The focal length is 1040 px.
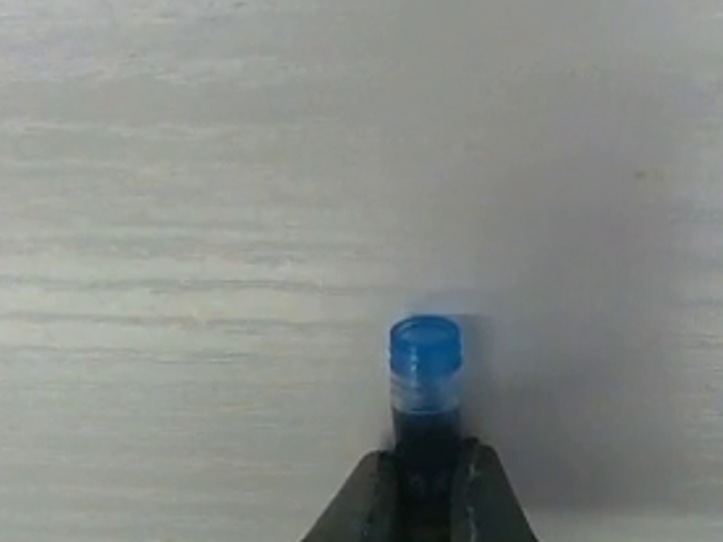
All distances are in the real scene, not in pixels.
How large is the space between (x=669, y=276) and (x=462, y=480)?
3.7 cm

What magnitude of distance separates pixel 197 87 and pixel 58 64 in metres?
0.018

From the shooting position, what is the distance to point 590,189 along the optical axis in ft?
0.414

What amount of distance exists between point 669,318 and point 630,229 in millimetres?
13

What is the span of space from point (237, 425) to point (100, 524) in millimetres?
30

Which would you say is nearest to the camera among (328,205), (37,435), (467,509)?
(467,509)

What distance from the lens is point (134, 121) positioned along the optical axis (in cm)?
13.5

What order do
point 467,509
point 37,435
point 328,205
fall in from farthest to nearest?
point 37,435 > point 328,205 > point 467,509

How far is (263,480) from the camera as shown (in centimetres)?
15.2

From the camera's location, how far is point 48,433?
0.156 meters

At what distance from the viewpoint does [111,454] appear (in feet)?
0.509

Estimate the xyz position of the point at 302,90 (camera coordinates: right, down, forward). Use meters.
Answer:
(-0.007, -0.022, 0.129)

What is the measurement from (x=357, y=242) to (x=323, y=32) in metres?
0.026

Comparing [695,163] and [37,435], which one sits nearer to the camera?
[695,163]

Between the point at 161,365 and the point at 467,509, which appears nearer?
the point at 467,509

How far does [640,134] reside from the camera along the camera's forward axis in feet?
0.401

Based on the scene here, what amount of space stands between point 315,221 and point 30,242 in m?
0.040

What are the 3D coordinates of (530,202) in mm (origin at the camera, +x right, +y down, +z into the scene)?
(21, -8, 128)

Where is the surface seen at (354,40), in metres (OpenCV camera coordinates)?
(-0.001, -0.027, 0.125)

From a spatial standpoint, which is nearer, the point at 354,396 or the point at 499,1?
the point at 499,1

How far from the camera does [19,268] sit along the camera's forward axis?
5.75 inches

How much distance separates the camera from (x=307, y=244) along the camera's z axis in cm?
13.6

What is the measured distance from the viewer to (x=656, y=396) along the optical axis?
0.442 ft
